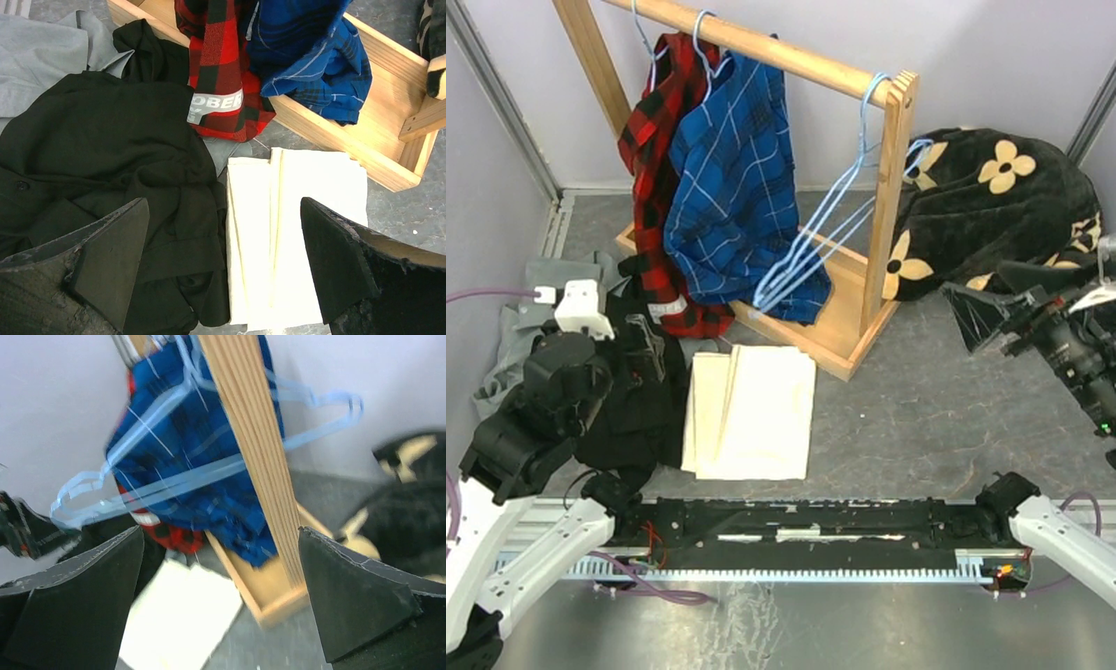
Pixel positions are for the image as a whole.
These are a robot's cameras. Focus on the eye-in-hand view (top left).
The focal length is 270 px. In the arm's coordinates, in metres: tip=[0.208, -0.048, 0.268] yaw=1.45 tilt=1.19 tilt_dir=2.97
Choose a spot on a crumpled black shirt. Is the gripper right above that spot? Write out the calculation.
Crumpled black shirt: pixel (104, 147)
Where the gripper would land: (204, 229)
Gap right in the image ≈ -0.125 m
Gap up in the image ≈ 0.099 m
Image right, in the arm's axes = (cos(yaw), sin(yaw)) = (cos(1.45), sin(1.45)) = (0.121, 0.993)
Image up, in the arm's axes = (-sin(yaw), cos(yaw)) = (-0.993, 0.121)
Move = gap right × image right + gap up × image up = -0.125 × (0.121, 0.993) + 0.099 × (-0.993, 0.121) = (-0.113, -0.112) m
Goal = tip + move = (0.208, -0.048) + (-0.113, -0.112) = (0.095, -0.160) m
Distance to move = √((-0.113)² + (-0.112)²) = 0.159 m
Lined up (within 0.02 m)? 0.159 ≥ 0.02, so no
